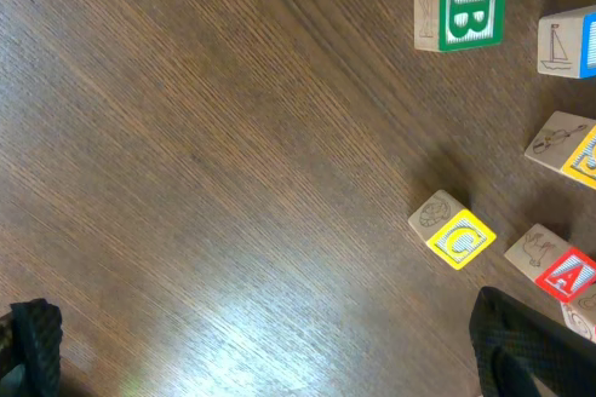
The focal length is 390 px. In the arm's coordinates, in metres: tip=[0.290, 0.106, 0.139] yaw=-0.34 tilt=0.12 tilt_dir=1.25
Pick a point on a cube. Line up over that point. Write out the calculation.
Cube: pixel (550, 262)
Where the gripper would land: (253, 154)
Error right in the image ≈ 0.176 m
Error up in the image ≈ -0.056 m
Image right, in the arm's axes = (cos(yaw), sin(yaw)) = (cos(-0.34), sin(-0.34)) = (0.943, -0.333)
Image up, in the arm's axes = (-sin(yaw), cos(yaw)) = (0.333, 0.943)
Move = error right × image right + error up × image up = 0.176 × (0.943, -0.333) + (-0.056) × (0.333, 0.943) = (0.147, -0.111) m
Target = tip + move = (0.290, 0.106) + (0.147, -0.111) = (0.437, -0.005) m
Distance to move = √(0.147² + (-0.111)²) = 0.184 m
Lined up before the move (within 0.02 m)? 0.184 ≥ 0.02, so no
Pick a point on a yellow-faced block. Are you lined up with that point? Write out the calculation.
Yellow-faced block: pixel (464, 237)
Where the gripper would land: (253, 154)
Error right in the image ≈ 0.120 m
Error up in the image ≈ -0.040 m
Image right, in the arm's axes = (cos(yaw), sin(yaw)) = (cos(-0.34), sin(-0.34)) = (0.943, -0.333)
Image up, in the arm's axes = (-sin(yaw), cos(yaw)) = (0.333, 0.943)
Move = error right × image right + error up × image up = 0.120 × (0.943, -0.333) + (-0.040) × (0.333, 0.943) = (0.100, -0.078) m
Target = tip + move = (0.290, 0.106) + (0.100, -0.078) = (0.390, 0.028) m
Distance to move = √(0.100² + (-0.078)²) = 0.127 m
Lined up (within 0.02 m)? 0.127 ≥ 0.02, so no
